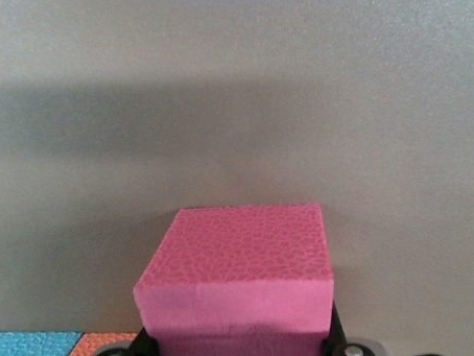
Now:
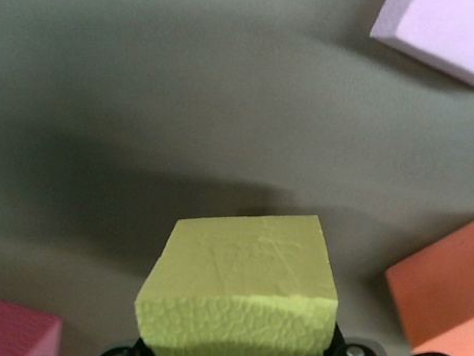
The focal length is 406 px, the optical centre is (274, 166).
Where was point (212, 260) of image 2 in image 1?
moved
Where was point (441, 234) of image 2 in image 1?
out of view
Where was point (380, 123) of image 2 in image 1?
out of view
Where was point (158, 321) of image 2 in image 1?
moved
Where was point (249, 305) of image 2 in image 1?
moved
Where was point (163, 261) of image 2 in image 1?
moved
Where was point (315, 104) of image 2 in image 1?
out of view
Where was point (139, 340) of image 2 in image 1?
on the gripper
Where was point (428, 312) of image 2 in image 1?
out of view
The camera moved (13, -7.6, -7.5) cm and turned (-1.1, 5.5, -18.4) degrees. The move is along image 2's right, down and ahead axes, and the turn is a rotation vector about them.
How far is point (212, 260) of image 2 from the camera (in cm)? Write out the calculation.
In image 1: it moved, so can't triangulate
Depth by eye ≈ 13.0 cm
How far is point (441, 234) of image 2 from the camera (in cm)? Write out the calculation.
In image 1: out of view, so can't triangulate
Depth by eye ≈ 21.0 cm
